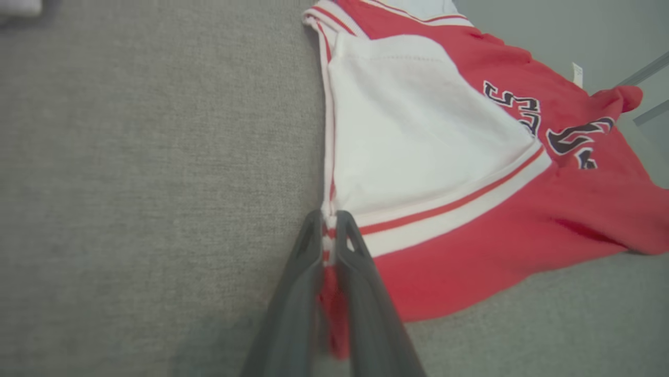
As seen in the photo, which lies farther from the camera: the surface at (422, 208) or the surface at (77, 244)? The surface at (422, 208).
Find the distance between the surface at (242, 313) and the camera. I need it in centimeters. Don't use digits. Nine centimetres.
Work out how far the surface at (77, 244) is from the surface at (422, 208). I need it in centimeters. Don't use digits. Thirteen centimetres.
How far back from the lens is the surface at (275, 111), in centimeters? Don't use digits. Twelve centimetres.
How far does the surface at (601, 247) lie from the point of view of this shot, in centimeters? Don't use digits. Sixteen centimetres.
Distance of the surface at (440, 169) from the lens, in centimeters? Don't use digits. Thirteen centimetres.
